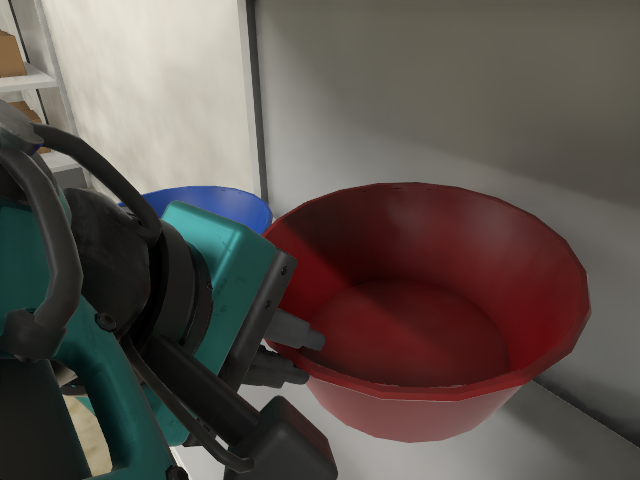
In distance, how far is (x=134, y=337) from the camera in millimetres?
148

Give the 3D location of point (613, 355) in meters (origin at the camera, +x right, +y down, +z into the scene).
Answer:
(0.286, 0.112, 0.426)

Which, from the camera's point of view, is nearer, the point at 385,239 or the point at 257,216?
the point at 385,239

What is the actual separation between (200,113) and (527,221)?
87.1cm

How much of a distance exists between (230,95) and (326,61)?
1.151 ft

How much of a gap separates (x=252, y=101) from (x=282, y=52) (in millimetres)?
119

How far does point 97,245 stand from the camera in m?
0.126

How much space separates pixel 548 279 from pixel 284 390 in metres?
0.289

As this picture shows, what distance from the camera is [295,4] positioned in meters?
0.635

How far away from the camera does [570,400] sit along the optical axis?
0.479m

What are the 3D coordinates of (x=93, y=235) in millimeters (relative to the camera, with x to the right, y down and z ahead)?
(-66, -1, 128)

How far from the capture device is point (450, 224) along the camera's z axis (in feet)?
1.438

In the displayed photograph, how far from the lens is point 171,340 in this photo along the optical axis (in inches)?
5.69

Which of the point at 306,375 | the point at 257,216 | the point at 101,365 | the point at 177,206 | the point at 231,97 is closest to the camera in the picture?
the point at 101,365

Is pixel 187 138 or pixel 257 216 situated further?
pixel 187 138

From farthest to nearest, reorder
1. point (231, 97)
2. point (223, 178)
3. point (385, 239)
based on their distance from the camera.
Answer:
point (223, 178), point (231, 97), point (385, 239)

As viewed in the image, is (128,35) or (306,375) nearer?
(306,375)

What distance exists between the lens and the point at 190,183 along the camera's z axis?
1260 mm

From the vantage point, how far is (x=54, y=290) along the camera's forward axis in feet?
0.281

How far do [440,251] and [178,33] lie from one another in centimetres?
87.2

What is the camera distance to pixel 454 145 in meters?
0.495

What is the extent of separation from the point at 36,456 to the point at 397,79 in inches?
20.86

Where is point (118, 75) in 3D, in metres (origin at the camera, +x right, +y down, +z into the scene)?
(-0.686, -0.560, 1.490)
